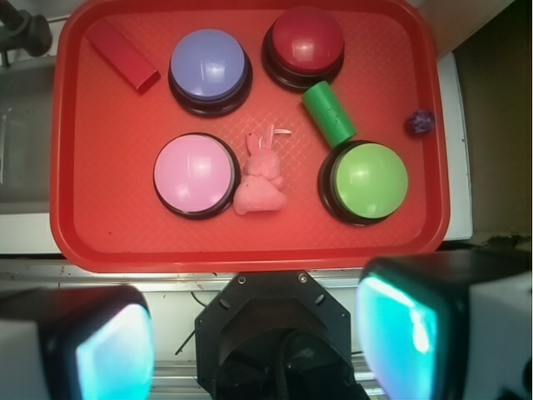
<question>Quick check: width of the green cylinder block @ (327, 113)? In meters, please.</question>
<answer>about 0.028 m</answer>
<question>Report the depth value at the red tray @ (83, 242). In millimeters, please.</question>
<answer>about 271 mm</answer>
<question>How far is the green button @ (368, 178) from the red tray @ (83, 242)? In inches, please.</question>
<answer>about 11.2 in</answer>
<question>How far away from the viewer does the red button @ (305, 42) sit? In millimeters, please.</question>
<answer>about 250 mm</answer>
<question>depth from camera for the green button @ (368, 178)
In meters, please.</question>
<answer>about 0.251 m</answer>
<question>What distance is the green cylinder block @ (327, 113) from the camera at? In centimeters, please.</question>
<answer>about 25.9 cm</answer>
